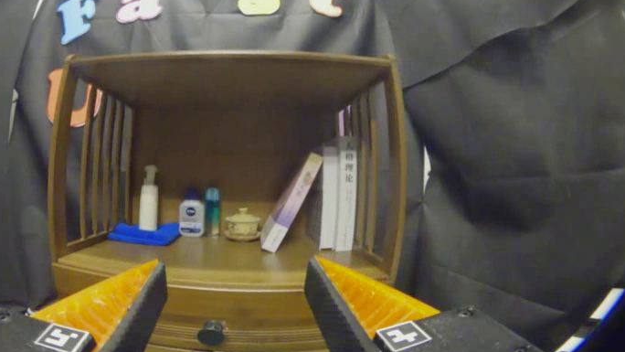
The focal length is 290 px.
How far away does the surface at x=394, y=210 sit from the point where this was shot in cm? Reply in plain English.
The surface at x=394, y=210 sits about 49.2 cm away.
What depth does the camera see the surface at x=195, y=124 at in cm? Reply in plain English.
The surface at x=195, y=124 sits about 87.6 cm away.
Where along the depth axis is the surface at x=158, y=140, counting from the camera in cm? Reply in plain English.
The camera is 83.0 cm from the surface at x=158, y=140.
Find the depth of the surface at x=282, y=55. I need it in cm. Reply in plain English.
46.7 cm, roughly.
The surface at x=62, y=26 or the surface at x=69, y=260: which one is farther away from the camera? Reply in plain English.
the surface at x=62, y=26
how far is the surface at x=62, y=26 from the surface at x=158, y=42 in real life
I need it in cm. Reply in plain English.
About 62.6 cm, straight-line.
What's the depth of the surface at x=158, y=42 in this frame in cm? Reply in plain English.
Looks like 101.5 cm.
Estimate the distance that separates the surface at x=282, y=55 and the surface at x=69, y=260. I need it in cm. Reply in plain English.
Looks like 57.7 cm.
